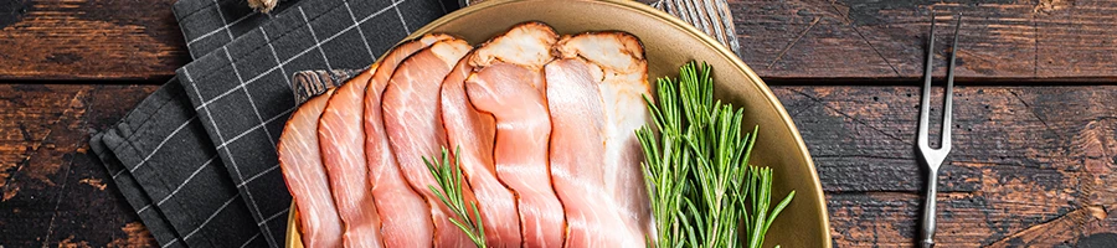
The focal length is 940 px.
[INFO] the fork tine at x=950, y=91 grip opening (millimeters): 4
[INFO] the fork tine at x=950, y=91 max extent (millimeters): 78
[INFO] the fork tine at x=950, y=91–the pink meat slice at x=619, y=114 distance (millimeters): 200
